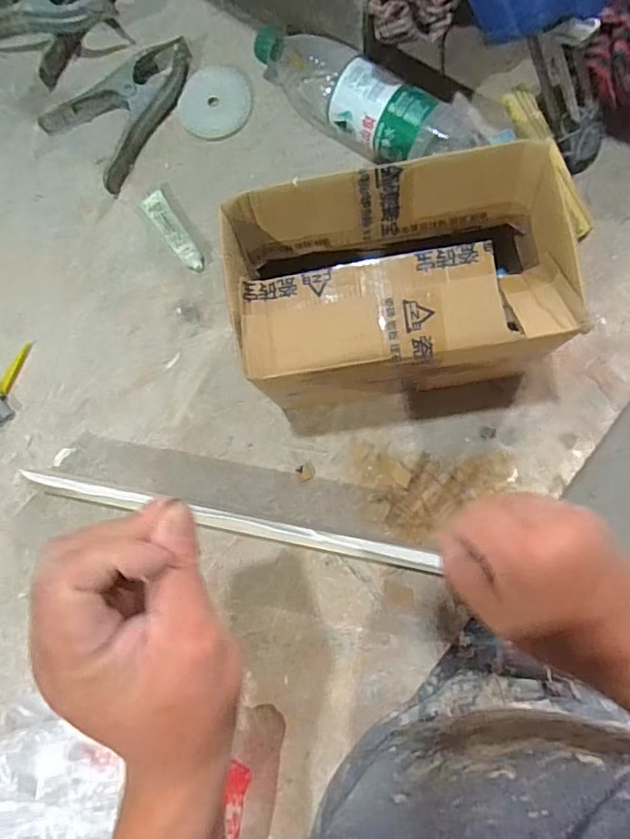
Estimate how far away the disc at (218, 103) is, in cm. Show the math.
Edges: (176, 107), (252, 107)
Physical span: about 7.8 cm
Span in the image = 252 - 176 = 76 px
Focal length: about 550 px
Depth = focal length * physical span / span in the image = 550 * 7.8 / 76 = 56.4 cm
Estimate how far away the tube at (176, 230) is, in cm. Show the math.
Edges: (148, 194), (199, 272)
Physical span: about 9.1 cm
Span in the image = sqrt((199 - 148)^2 + (272 - 194)^2) = 93 px
Depth = focal length * physical span / span in the image = 550 * 9.1 / 93 = 53.8 cm
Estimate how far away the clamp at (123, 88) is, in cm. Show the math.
Edges: (182, 37), (113, 195)
Physical span: about 17.4 cm
Span in the image = sqrt((182 - 113)^2 + (195 - 37)^2) = 172 px
Depth = focal length * physical span / span in the image = 550 * 17.4 / 172 = 55.6 cm
